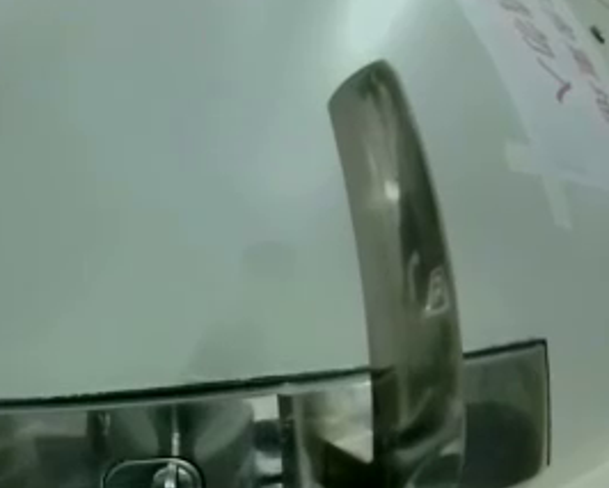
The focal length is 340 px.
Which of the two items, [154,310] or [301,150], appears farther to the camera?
[301,150]

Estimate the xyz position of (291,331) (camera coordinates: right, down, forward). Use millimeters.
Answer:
(-4, 35, 140)

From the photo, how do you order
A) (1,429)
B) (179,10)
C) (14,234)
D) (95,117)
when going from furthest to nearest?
(179,10)
(95,117)
(14,234)
(1,429)

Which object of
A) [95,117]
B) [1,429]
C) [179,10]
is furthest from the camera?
[179,10]

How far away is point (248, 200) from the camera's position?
15.2cm

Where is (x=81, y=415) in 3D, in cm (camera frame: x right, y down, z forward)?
(-7.9, 6.3, 9.8)

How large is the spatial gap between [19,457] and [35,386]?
3.0 cm

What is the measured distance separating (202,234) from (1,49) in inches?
6.63

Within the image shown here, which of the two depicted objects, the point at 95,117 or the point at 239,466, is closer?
the point at 239,466

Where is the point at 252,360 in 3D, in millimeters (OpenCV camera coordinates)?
(-19, 45, 131)

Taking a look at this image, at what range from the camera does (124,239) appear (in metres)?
0.130

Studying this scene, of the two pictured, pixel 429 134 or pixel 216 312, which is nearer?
pixel 216 312

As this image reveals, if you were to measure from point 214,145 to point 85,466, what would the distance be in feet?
0.483

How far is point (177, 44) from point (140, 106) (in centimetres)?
4.6

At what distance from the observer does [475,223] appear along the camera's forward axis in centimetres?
18.9

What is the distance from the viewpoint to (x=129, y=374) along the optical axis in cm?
11.3

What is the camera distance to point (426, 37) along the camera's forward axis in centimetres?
22.9

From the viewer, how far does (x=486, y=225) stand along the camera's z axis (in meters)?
0.191

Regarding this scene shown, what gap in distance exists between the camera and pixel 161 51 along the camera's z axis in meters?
0.167

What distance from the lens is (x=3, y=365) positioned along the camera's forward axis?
9.6cm

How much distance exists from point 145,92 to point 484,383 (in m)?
0.210

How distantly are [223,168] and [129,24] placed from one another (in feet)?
0.357

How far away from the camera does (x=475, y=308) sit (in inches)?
6.81
